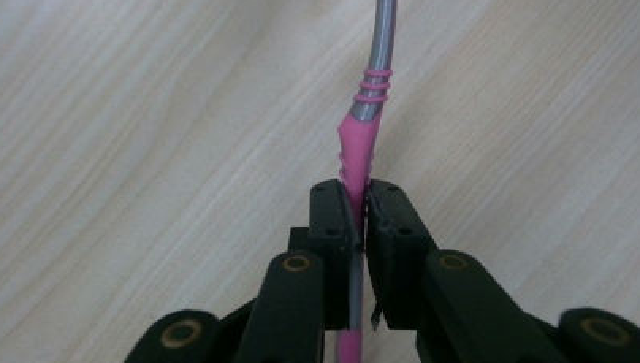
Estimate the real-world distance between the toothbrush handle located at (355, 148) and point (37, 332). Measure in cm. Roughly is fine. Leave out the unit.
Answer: 16
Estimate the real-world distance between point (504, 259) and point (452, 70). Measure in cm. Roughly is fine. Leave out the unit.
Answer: 8
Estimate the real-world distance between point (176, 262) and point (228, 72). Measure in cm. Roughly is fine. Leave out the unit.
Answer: 8
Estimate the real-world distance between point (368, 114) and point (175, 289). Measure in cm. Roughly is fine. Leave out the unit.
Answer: 11
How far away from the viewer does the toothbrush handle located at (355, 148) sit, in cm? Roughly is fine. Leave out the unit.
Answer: 10
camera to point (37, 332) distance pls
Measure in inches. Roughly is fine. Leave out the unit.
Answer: 6
